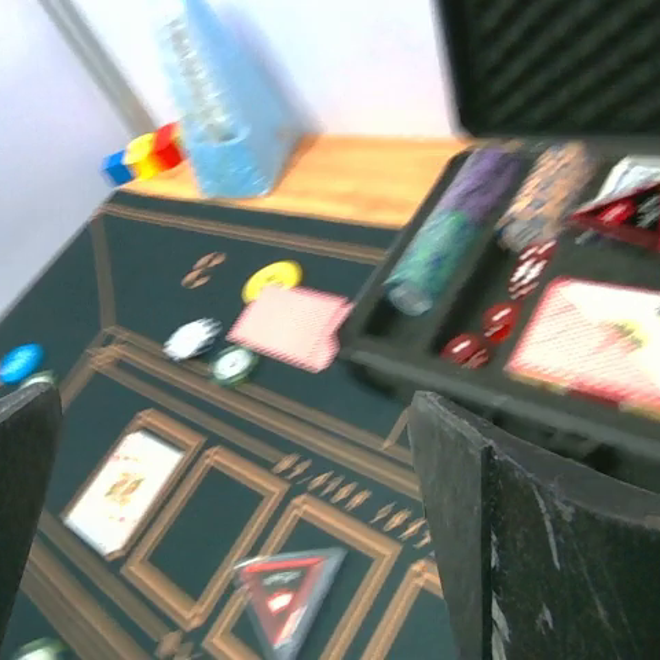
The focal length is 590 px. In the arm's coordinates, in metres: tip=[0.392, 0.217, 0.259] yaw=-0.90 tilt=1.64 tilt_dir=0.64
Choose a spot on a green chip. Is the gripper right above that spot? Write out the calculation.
Green chip: pixel (235, 360)
Where the gripper would land: (447, 650)
Offset right in the picture ≈ -0.125 m
Offset up in the picture ≈ 0.235 m
Picture right, in the arm's axes = (cos(yaw), sin(yaw)) = (cos(-0.90), sin(-0.90)) = (0.622, -0.783)
Picture up, in the arm's axes = (-sin(yaw), cos(yaw)) = (0.783, 0.622)
Move = offset right × picture right + offset up × picture up = -0.125 × (0.622, -0.783) + 0.235 × (0.783, 0.622) = (0.106, 0.244) m
New position = tip + move = (0.392, 0.217) + (0.106, 0.244) = (0.498, 0.461) m
Length of the move = √(0.106² + 0.244²) = 0.266 m
Lined up (within 0.02 m)? 0.266 ≥ 0.02, so no
